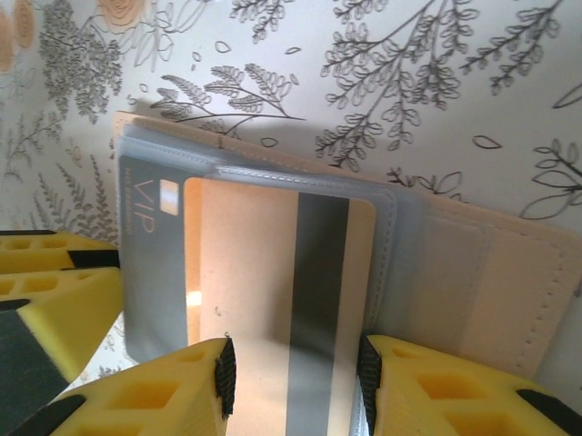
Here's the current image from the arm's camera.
Give the depth of the point at x=373, y=140 relative to the camera. Use centimeters. Reply in plain English.
Maybe 9.2 cm.

Give the depth of the striped card located at x=272, y=272 relative to the camera. Use centimeters. Reply in plain English.
Maybe 9.5 cm.

Give the depth of the point at x=2, y=196 relative to the camera. Use centimeters. Reply in plain English.
Maybe 27.3 cm.

Give the depth of the point at x=458, y=293 relative to the camera. Use centimeters. Reply in plain English.
Maybe 8.5 cm.

